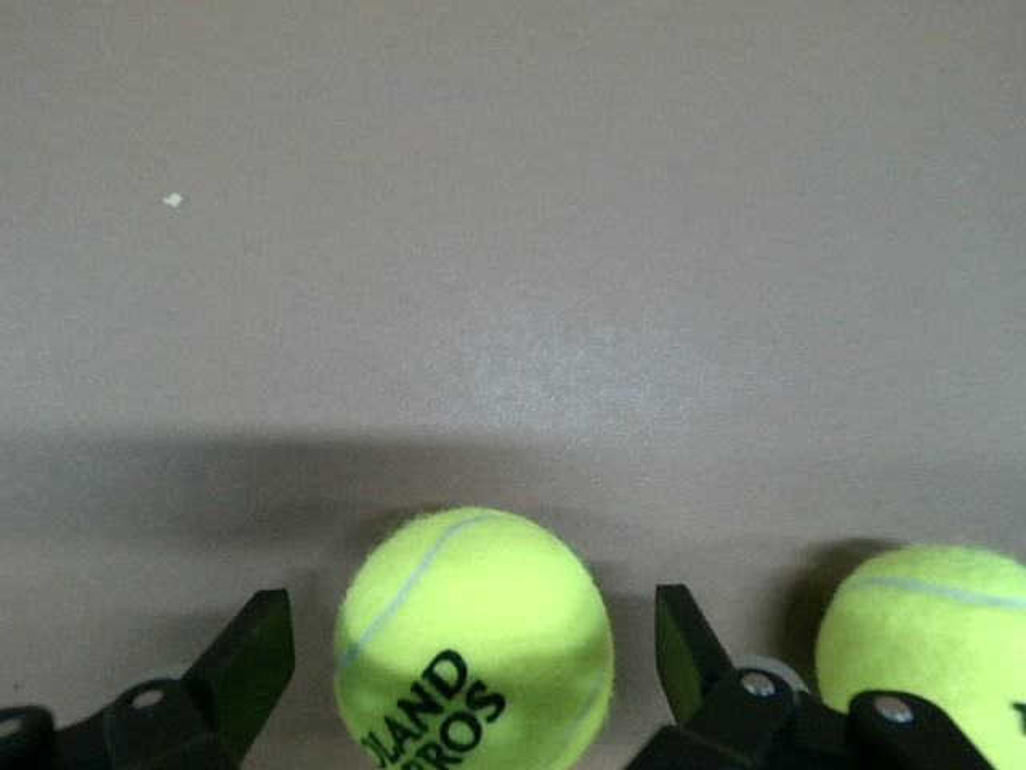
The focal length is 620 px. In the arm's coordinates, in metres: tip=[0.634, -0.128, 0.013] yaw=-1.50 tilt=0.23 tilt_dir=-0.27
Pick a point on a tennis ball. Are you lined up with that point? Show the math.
Tennis ball: at (473, 636)
Where the gripper would land: (475, 613)
Gap right in the image ≈ -0.001 m
Gap up in the image ≈ 0.005 m, after correcting for the viewing angle (in raw pixels, the point is below the landing spot)
Image right, in the arm's axes = (cos(yaw), sin(yaw)) = (cos(-1.50), sin(-1.50)) = (0.071, -0.997)
Image up, in the arm's axes = (-sin(yaw), cos(yaw)) = (0.997, 0.071)
Move = gap right * image right + gap up * image up = -0.001 * (0.071, -0.997) + 0.005 * (0.997, 0.071) = (0.005, 0.001) m
Target = tip + move = (0.634, -0.128) + (0.005, 0.001) = (0.639, -0.127) m
Length of the move = sqrt(0.005^2 + 0.001^2) = 0.005 m
Lined up (within 0.02 m)? 0.005 < 0.02, so yes
